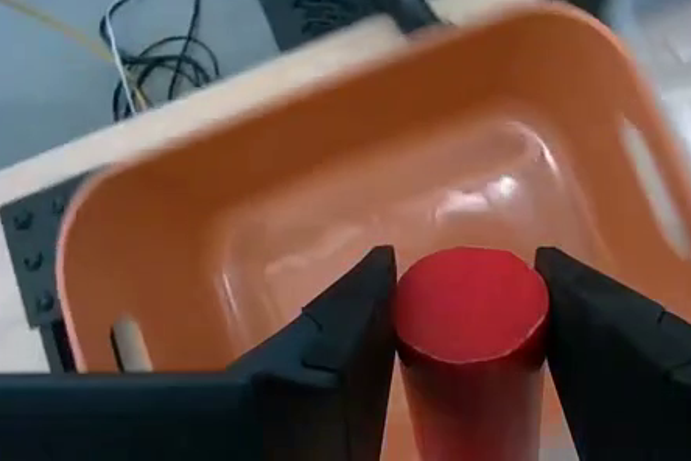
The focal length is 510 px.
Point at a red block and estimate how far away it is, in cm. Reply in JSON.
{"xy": [470, 309], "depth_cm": 9.0}
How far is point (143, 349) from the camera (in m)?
0.195
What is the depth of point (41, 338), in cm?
24.5
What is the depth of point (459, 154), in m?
0.239
